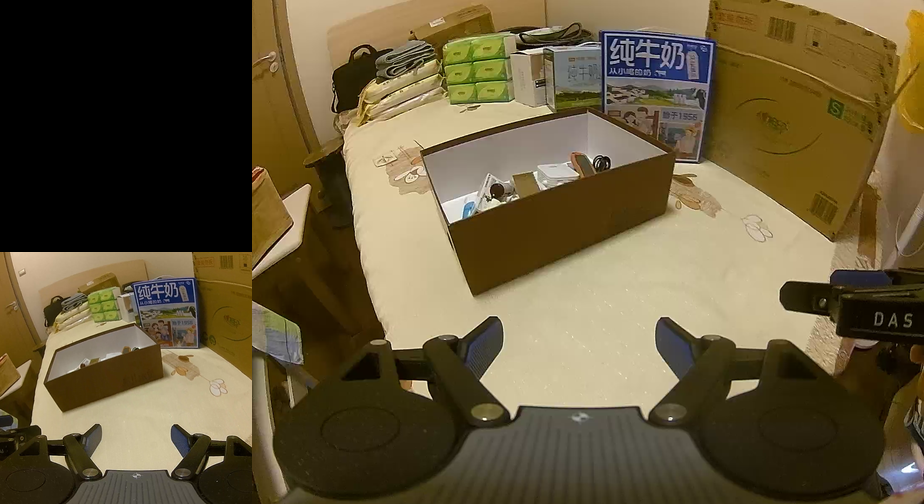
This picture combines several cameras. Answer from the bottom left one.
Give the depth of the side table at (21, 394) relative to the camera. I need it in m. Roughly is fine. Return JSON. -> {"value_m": 0.89}
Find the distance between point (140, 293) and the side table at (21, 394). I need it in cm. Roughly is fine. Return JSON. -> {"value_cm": 95}
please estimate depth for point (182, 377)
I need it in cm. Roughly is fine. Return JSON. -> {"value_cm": 47}
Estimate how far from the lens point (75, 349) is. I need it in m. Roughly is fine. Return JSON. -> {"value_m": 0.61}
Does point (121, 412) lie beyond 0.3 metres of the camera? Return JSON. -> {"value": true}
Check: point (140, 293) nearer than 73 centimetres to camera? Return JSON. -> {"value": true}
